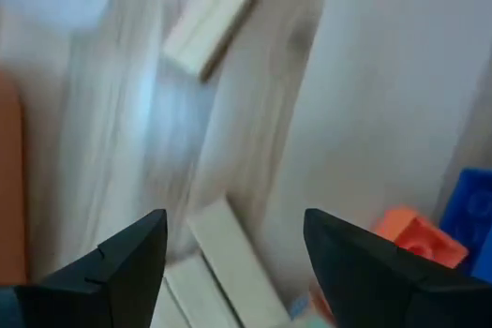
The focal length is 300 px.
Input: If the end effector should aim straight at the orange block located at (418, 238), what in-plane move is needed, in cm?
Output: right: 9.4 cm; down: 2.6 cm
Input: lateral delta fingertips to the blue block located at (477, 223)
Measure in cm.
Output: right: 12.0 cm
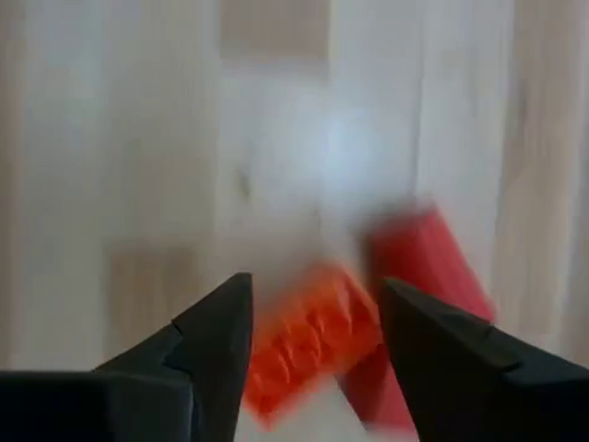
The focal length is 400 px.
Input: If the end effector should aim straight at the orange-red studded brick located at (309, 341), what in-plane move is needed, in cm?
Output: left: 0.0 cm; down: 4.4 cm
Input: lateral delta fingertips to the red brick located at (426, 263)
Measure in cm.
Output: right: 4.8 cm
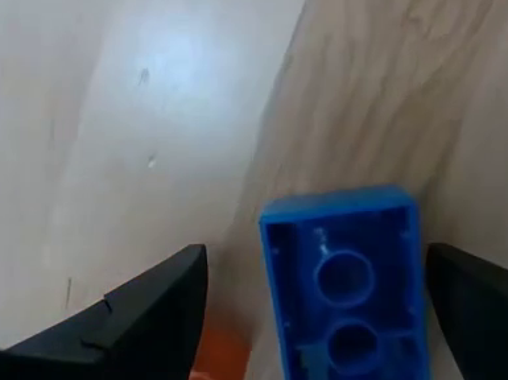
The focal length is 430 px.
Input: If the end effector should aim straight at the blue brick located at (346, 333), what in-plane move is needed, in cm?
Output: right: 0.5 cm; down: 0.7 cm
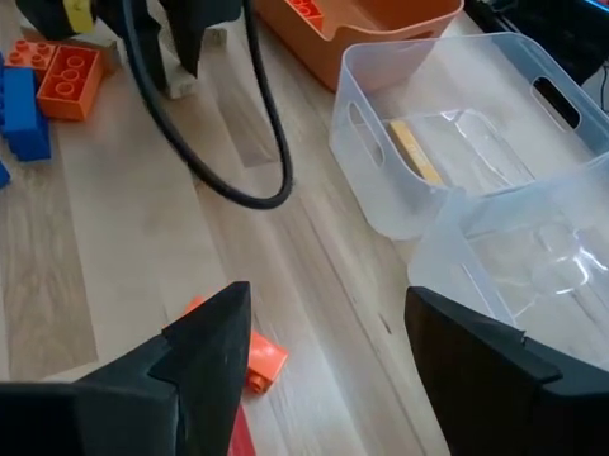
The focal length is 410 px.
Input: If the end effector should aim straight at the orange block located at (260, 355), what in-plane move is needed, in cm?
Output: left: 3.0 cm; down: 9.1 cm
